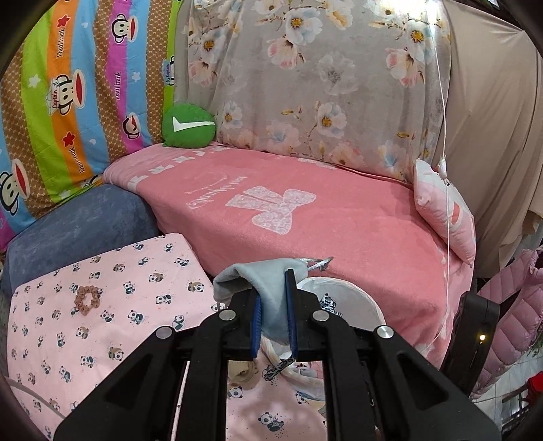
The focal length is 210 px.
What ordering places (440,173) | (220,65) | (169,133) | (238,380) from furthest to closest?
(169,133) → (220,65) → (440,173) → (238,380)

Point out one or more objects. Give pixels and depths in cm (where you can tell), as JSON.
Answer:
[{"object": "brown scrunchie", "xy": [89, 295]}, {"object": "pink pillow", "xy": [445, 210]}, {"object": "pink blanket", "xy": [305, 210], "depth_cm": 61.3}, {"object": "grey drawstring pouch", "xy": [268, 288], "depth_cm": 10.9}, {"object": "white-lined bin", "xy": [360, 295], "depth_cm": 40.4}, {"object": "green check-mark cushion", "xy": [188, 126], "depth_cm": 106.5}]

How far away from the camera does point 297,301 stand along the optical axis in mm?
91

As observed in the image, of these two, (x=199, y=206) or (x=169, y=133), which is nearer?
(x=199, y=206)

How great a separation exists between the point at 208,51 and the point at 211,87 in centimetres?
23.5

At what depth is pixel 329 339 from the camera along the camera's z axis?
64 mm

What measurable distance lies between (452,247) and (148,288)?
3.107 ft

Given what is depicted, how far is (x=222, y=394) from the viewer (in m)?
0.04

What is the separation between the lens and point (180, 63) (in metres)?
0.87

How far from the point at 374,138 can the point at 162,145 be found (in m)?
1.16

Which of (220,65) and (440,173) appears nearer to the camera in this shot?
(440,173)

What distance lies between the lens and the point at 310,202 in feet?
2.15

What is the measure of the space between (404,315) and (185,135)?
130.4cm

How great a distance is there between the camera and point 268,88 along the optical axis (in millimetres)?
889

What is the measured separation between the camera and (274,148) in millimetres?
1084

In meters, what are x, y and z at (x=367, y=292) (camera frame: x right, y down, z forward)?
(0.204, 0.157, 0.419)

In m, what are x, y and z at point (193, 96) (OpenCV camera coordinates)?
(-0.515, -0.784, 1.061)

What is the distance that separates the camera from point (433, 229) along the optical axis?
23.58 inches
